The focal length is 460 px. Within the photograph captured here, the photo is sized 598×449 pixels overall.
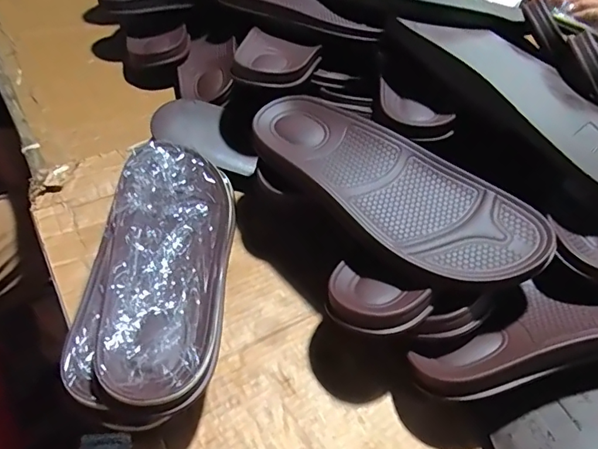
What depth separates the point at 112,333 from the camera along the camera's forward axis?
0.974ft

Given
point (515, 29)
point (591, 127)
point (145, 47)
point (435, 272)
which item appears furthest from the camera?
point (145, 47)

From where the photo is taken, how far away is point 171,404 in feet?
0.92

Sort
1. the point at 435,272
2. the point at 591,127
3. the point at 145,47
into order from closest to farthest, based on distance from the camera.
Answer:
the point at 435,272 → the point at 591,127 → the point at 145,47

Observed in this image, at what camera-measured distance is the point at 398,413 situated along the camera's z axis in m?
0.35

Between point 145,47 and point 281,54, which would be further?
point 145,47

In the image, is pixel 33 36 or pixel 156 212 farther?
pixel 33 36

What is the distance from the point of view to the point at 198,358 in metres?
0.29

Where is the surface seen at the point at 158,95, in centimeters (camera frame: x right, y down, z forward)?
(-17.4, -16.0, 57.1)

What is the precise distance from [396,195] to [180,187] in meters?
0.19

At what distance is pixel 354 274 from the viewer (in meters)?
0.36

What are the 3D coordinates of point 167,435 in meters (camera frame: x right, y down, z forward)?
(-0.093, 0.148, 0.324)

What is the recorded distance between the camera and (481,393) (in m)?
0.31

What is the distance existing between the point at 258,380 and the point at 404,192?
18.8 cm

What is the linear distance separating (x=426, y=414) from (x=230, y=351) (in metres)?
0.16

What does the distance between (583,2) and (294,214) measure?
0.78 m

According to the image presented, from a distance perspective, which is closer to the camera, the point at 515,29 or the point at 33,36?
the point at 515,29

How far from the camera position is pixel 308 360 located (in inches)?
14.71

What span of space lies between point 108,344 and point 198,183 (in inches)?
6.94

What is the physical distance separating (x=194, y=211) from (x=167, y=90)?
0.816 feet

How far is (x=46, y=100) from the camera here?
55.0 centimetres

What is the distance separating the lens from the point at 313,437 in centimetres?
32.9

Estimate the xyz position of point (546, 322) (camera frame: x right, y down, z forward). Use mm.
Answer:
(180, 71, 335)
